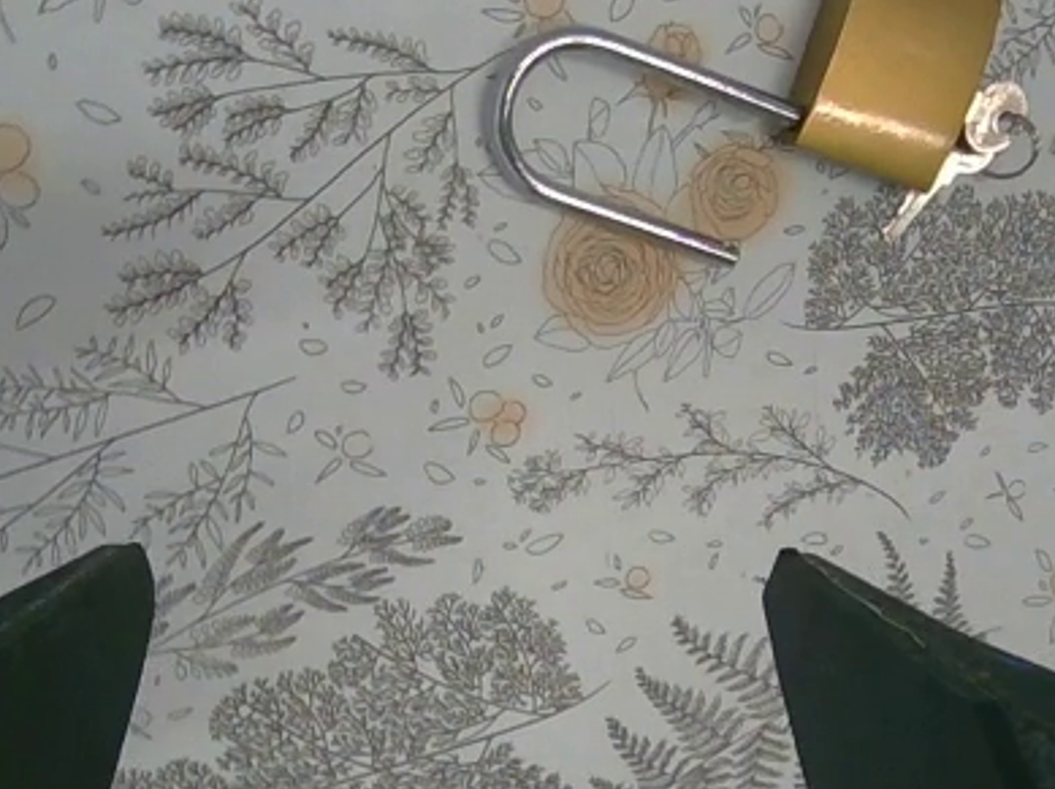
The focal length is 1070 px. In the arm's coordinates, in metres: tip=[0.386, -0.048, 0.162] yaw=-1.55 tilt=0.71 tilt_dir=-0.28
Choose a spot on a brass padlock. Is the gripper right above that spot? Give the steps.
Brass padlock: pixel (904, 31)
Going straight down, the gripper lands at: (333, 407)
Offset right in the image ≈ 0.149 m
Offset up in the image ≈ 0.099 m
Image right, in the arm's axes = (cos(yaw), sin(yaw)) = (cos(-1.55), sin(-1.55)) = (0.021, -1.000)
Image up, in the arm's axes = (-sin(yaw), cos(yaw)) = (1.000, 0.021)
Move = offset right × image right + offset up × image up = 0.149 × (0.021, -1.000) + 0.099 × (1.000, 0.021) = (0.102, -0.147) m
Target = tip + move = (0.386, -0.048) + (0.102, -0.147) = (0.488, -0.195) m
Distance to move = √(0.102² + (-0.147)²) = 0.179 m
Lined up (within 0.02 m)? 0.179 ≥ 0.02, so no
